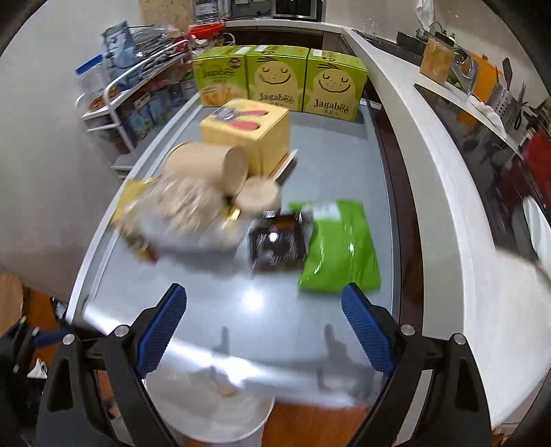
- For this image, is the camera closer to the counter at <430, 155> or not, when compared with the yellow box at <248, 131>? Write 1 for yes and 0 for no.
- 1
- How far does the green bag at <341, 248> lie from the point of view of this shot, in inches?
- From the lens, the green bag at <341, 248> is about 7.3 inches away.
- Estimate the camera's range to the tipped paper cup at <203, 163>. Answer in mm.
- The range from the camera to the tipped paper cup at <203, 163> is 200 millimeters.
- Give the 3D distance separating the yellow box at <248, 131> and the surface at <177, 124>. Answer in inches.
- In the real scene, the yellow box at <248, 131> and the surface at <177, 124> are separated by 8.3 inches, point to point.
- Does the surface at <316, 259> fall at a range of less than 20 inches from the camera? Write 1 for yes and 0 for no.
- 1
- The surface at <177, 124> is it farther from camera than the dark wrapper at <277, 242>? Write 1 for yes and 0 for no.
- 1
